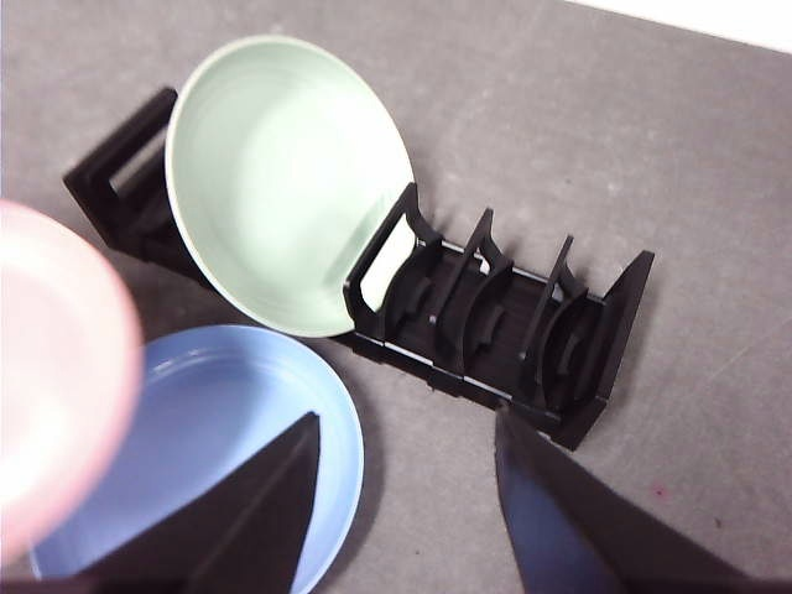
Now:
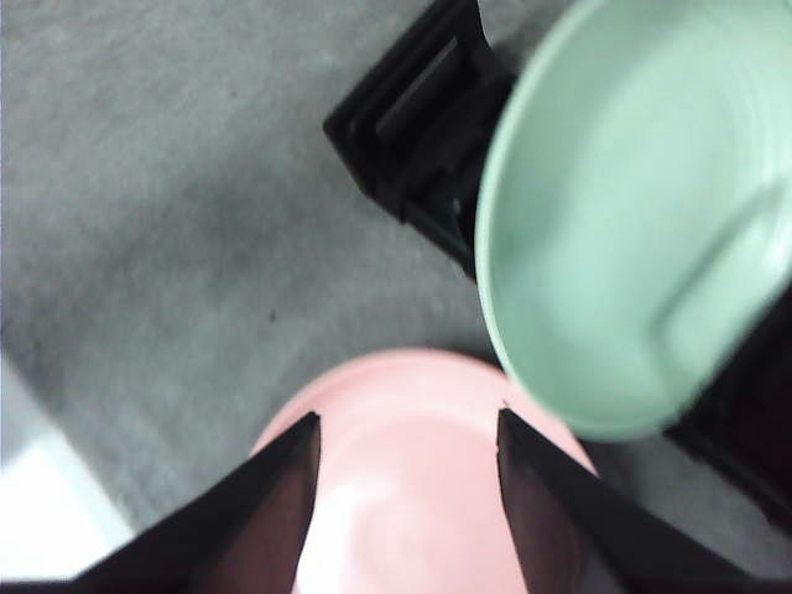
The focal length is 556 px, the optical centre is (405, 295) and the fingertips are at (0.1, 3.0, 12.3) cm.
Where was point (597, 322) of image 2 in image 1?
[283, 265]
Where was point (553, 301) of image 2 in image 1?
[246, 251]
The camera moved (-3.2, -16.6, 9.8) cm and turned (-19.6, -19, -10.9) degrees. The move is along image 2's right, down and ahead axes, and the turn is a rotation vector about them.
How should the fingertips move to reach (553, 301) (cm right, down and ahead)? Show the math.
In image 1: (246, 251)
Lens distortion: small
Without the rotation = (246, 251) rotated by (19.6, 19, 10.9) degrees = (460, 37)
Shift in y = 37 - 301 = -264 px
Pixels from centre = 37 - 295 = -258 px
Depth = (focal length * move down - pixels from centre * move ahead) / shift = (556 * (-16.6) - (-258) * 9.8) / (-264) = (-9229.6 - (-2528.4)) / (-264) = -6701.2 / (-264) = 25.4 cm
Right of the camera = (x - centre x) * depth / focal length = (553 - 405) * 25.4 / 556 = 6.8 cm
Down from the camera = (y - centre y) * depth / focal length = (301 - 295) * 25.4 / 556 = 0.3 cm
From the fingertips = (right, down, depth) - fingertips = (6.8, 0.3, 25.4) - (0.1, 3.0, 12.3) = (6.7, -2.7, 13.1) cm
Is that point where the fingertips would close? no
